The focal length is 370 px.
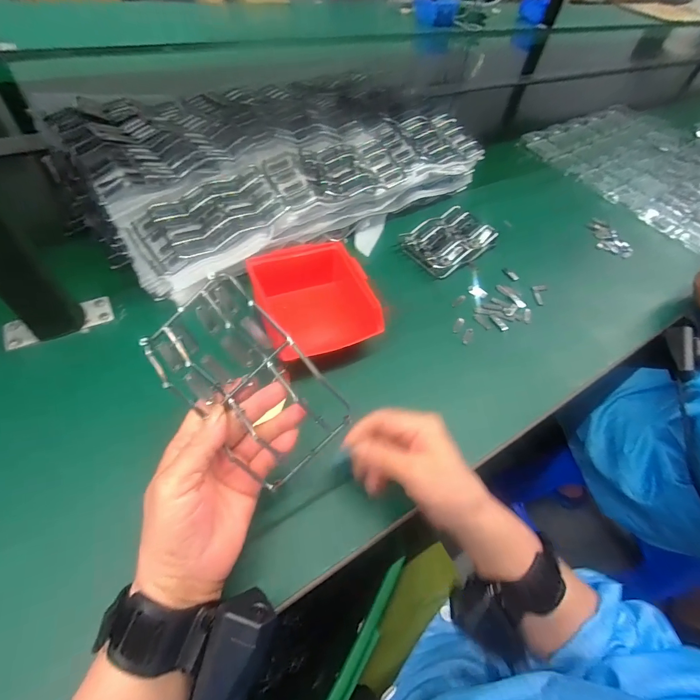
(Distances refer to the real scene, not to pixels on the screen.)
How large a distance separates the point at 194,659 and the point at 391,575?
288 millimetres

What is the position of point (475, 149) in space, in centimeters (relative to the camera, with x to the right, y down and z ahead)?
(22.4, -35.9, 64.9)

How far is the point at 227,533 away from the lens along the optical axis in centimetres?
26.0

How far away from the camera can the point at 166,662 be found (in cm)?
22.6

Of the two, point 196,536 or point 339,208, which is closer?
point 196,536

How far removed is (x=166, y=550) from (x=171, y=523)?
0.016 meters

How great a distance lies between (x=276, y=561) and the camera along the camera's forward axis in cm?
33.9

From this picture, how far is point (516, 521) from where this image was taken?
11.99 inches

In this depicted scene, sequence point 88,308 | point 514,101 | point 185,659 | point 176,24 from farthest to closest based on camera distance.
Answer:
1. point 514,101
2. point 176,24
3. point 88,308
4. point 185,659

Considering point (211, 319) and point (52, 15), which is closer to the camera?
point (211, 319)

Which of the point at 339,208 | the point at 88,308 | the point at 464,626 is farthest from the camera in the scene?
the point at 339,208

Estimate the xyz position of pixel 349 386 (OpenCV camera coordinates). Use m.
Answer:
(0.000, 0.046, 0.467)

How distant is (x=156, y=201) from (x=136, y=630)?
42.5 centimetres

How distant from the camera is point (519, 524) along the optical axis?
0.996 ft

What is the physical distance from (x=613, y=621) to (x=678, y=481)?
384mm

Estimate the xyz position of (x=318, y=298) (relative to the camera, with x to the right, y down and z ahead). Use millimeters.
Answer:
(-36, -59, 415)

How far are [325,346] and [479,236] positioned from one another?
14.01 inches

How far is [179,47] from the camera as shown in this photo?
1123 millimetres

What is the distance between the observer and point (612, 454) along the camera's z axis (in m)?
0.631

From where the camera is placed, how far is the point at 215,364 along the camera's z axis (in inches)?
10.84

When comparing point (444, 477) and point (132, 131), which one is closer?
point (444, 477)

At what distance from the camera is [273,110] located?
565mm
